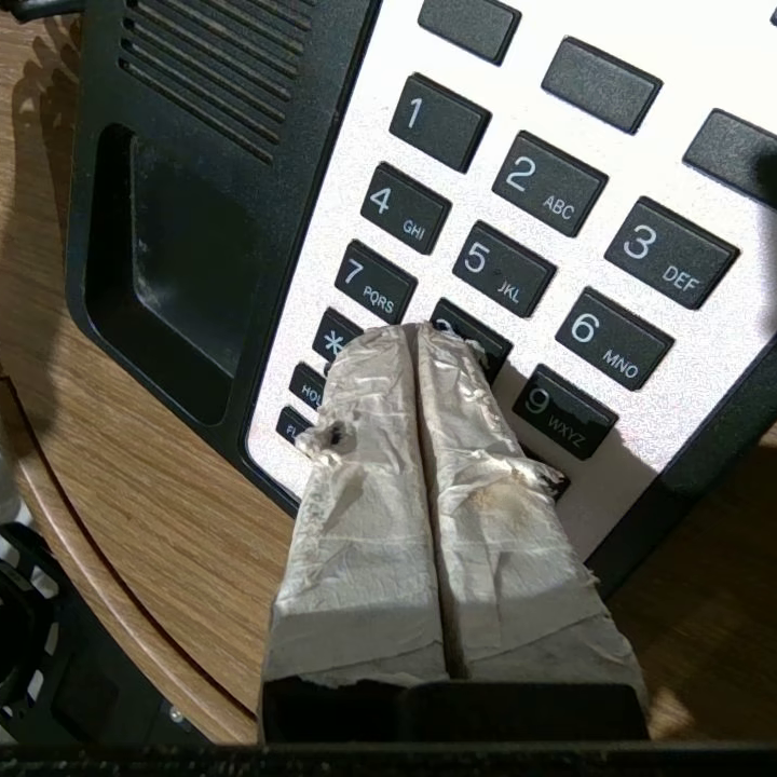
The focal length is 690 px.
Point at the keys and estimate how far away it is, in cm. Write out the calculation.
Position in the image: (549, 185)
Edges: (505, 162), (591, 207)
Apparent size = √((591 − 505)² + (207 − 162)²) = 97 px
Actual size ≈ 1.4 cm
Distance from the camera = focal length × actual size / apparent size = 690 × 1.4 / 97 = 10.0 cm
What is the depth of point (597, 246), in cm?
10.0
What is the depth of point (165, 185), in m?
0.158
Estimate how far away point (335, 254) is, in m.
0.127
